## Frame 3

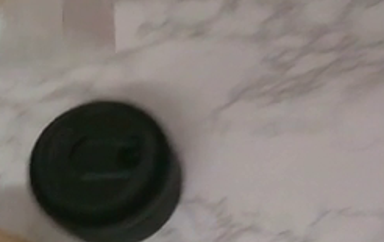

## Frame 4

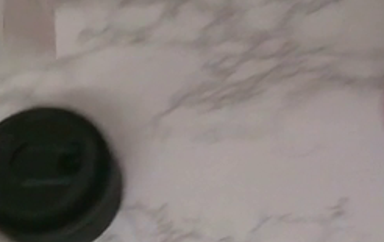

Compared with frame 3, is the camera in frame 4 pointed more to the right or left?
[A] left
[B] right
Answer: [B] right
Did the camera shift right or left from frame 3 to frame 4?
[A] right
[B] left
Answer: [A] right
